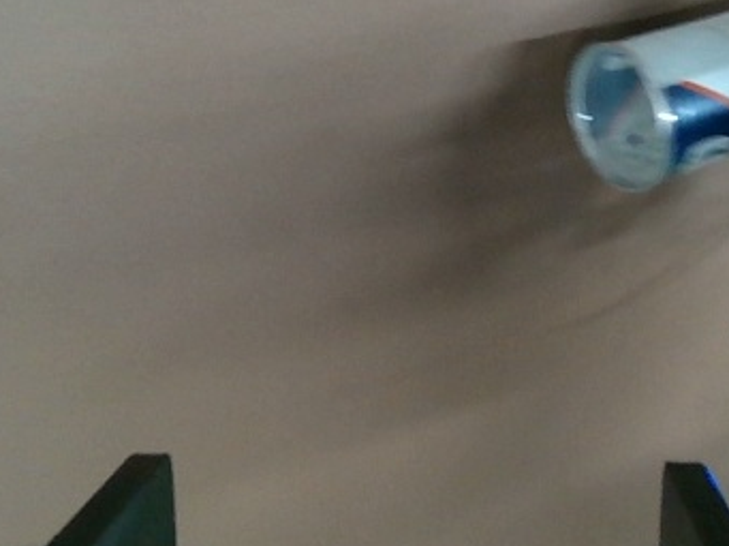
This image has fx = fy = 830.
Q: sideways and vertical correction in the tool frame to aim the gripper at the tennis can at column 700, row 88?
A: right: 11.6 cm, up: 9.1 cm
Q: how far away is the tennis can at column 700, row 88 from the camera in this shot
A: approx. 38.2 cm
